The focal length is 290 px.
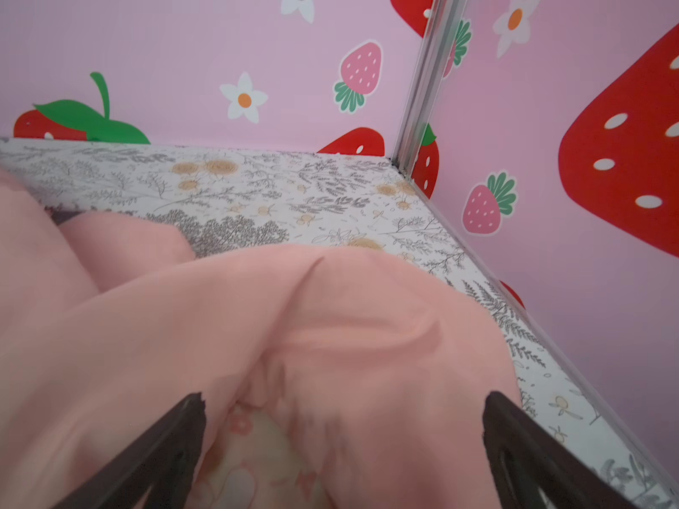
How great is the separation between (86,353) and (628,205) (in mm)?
354

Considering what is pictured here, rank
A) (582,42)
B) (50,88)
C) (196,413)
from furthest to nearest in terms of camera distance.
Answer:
(50,88)
(582,42)
(196,413)

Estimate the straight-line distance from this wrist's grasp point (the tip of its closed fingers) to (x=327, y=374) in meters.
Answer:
0.05

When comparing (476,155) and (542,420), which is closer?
(542,420)

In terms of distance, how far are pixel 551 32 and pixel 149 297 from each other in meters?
0.40

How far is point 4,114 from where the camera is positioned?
0.35 meters

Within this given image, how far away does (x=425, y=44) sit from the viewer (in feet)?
1.39

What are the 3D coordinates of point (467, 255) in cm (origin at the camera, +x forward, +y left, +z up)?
(31.4, -14.2, 0.0)

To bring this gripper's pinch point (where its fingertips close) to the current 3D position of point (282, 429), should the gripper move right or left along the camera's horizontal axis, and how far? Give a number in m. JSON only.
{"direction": "left", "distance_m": 0.032}

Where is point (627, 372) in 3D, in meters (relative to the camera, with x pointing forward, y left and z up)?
(0.235, -0.239, -0.091)

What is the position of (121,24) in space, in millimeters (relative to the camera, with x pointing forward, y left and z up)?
(331, 254, 251)

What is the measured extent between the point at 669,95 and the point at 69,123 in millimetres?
617

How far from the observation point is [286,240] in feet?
0.93

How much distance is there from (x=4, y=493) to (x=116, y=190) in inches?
10.83

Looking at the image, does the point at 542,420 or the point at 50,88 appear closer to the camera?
the point at 542,420

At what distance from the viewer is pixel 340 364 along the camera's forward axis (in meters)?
0.15

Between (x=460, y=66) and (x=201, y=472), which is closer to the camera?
(x=201, y=472)

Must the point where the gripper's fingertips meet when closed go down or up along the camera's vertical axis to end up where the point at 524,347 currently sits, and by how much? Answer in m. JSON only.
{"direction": "down", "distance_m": 0.022}

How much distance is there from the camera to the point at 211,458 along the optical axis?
0.15 m

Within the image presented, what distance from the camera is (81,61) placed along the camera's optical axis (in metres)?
0.34

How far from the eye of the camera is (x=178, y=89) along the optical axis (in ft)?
1.26

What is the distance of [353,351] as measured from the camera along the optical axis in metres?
0.15

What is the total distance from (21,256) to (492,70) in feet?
1.47

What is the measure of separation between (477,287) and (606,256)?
106 millimetres

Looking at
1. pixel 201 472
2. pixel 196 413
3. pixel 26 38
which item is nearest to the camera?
pixel 196 413

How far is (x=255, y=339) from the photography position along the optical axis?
0.432ft

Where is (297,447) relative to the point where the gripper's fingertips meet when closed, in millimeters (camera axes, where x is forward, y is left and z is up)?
(60, 23, -48)
